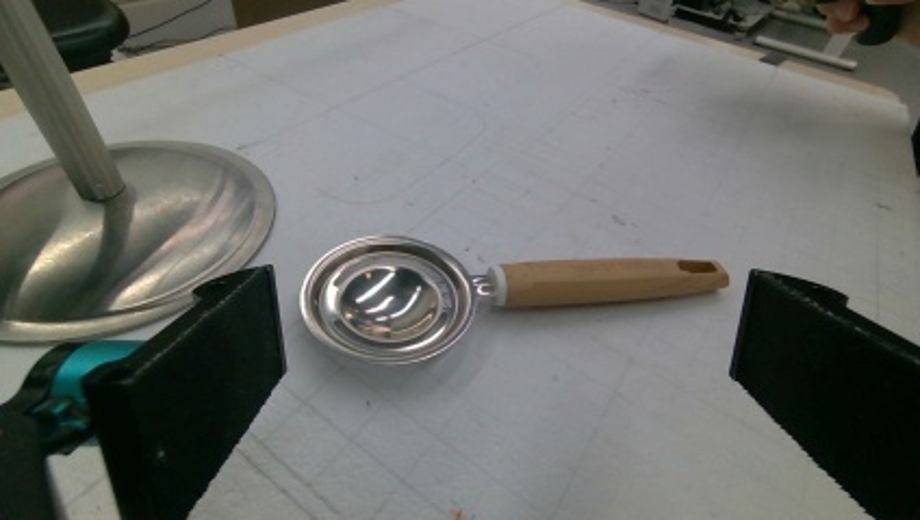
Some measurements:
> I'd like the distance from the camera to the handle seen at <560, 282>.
21.1 centimeters, roughly.
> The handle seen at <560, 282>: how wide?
1.9 centimeters or so.
